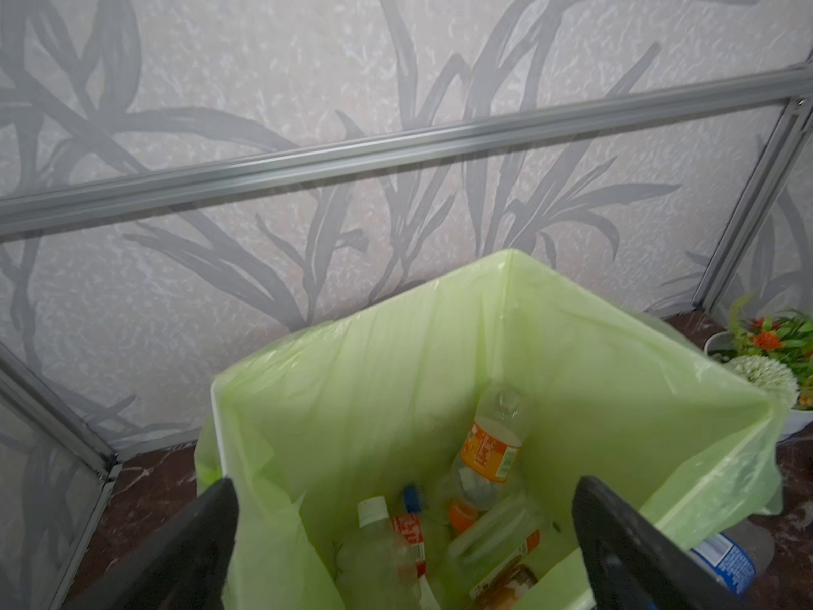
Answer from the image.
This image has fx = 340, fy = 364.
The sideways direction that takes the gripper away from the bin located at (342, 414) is right.
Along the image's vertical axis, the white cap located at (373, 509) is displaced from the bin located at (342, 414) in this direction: down.
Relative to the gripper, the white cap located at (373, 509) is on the left.
